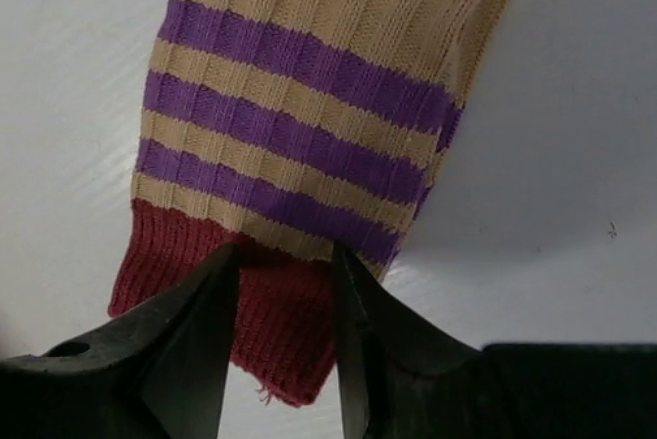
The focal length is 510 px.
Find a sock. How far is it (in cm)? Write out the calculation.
Pixel: (333, 8)
Opposite edges: (165, 18), (444, 150)
Size in the image = √((444 - 165)² + (150 - 18)²) = 309 px
Real size ≈ 7.5 cm
Distance = focal length × real size / size in the image = 510 × 7.5 / 309 = 12.4 cm
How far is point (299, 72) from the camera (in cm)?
12.4
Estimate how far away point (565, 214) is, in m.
0.13
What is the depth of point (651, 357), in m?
0.03
